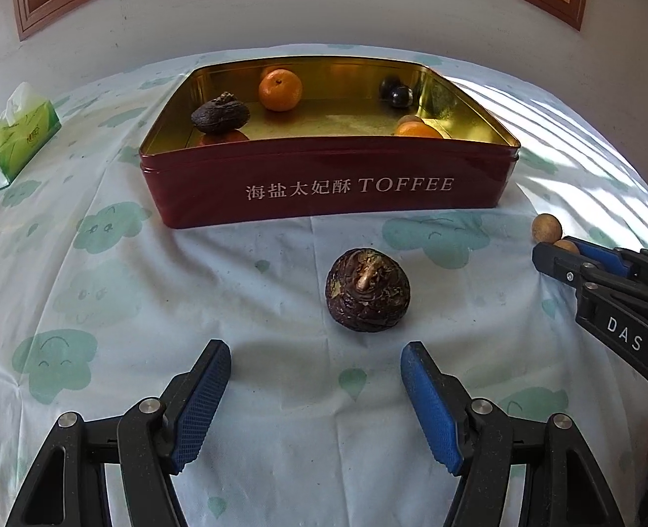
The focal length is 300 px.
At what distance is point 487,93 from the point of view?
376 mm

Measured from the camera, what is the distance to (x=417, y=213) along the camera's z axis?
183 millimetres

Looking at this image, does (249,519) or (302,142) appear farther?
(302,142)

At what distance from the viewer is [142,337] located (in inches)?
4.82

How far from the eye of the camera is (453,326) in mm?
135

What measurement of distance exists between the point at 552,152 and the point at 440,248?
0.877 ft

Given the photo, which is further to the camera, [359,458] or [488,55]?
[488,55]

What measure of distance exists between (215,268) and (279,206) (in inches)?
1.95

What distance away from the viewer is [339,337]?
0.13 m

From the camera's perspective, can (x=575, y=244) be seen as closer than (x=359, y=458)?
No

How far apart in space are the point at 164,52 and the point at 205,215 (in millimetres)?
650

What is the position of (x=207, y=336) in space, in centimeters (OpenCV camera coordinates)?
(-5.2, 3.3, 12.6)

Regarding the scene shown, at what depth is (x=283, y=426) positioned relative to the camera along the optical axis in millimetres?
104

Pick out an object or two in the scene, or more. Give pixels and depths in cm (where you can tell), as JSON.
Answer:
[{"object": "green tissue pack", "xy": [15, 138]}, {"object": "dark wrinkled fruit", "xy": [366, 289], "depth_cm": 12.1}, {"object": "red toffee tin", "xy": [327, 187], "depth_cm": 16.2}]

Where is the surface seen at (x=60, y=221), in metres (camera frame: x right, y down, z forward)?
(-0.204, -0.033, 0.168)

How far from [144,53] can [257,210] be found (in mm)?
687

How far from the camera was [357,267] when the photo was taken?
127mm

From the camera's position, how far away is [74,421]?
0.179 feet
